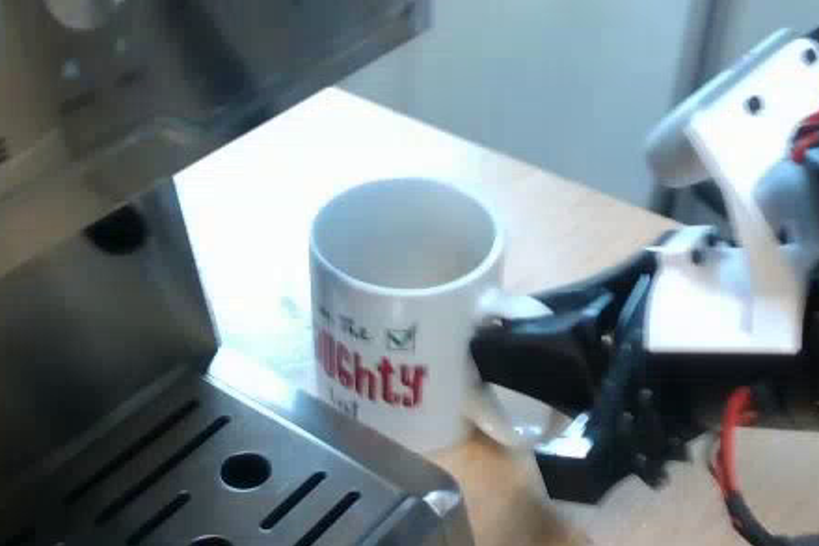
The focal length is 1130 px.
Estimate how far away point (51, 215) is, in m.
0.218
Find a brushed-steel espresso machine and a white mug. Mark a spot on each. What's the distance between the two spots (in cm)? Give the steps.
Brushed-steel espresso machine: pixel (151, 513), depth ≈ 39.1 cm
White mug: pixel (406, 252), depth ≈ 51.4 cm
Offset across the image ≈ 13.7 cm
Depth offset = 51.4 - 39.1 = 12.3 cm
Total distance = sqrt(offset across the image^2 + depth offset^2) = sqrt(13.7^2 + 12.3^2) = 18.4 cm
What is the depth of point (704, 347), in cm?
36.8
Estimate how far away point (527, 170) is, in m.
0.680
